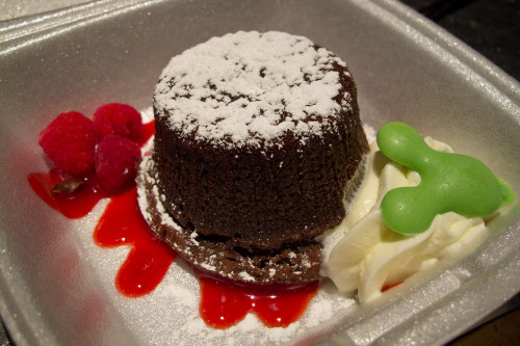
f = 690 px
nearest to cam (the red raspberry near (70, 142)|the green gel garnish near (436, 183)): The green gel garnish.
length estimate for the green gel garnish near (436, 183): 4.5 cm.
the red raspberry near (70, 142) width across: 2.0 cm.
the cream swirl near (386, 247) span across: 5.3 cm.
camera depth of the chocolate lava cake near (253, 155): 20.8 cm.
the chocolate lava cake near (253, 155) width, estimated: 8.1 cm.
